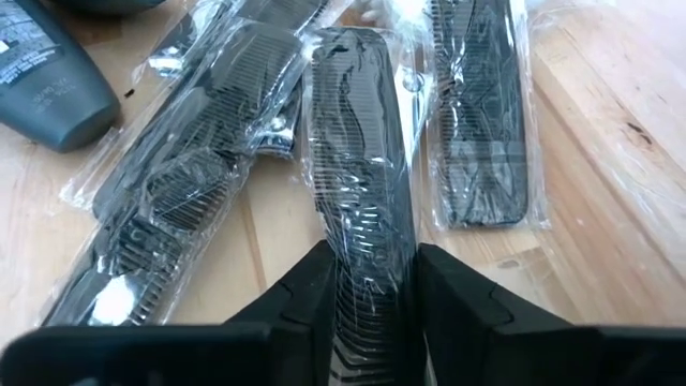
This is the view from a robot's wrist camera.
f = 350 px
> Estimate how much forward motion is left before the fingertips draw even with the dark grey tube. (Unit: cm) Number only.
3.2
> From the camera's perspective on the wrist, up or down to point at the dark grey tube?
up
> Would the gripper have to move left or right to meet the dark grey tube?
left
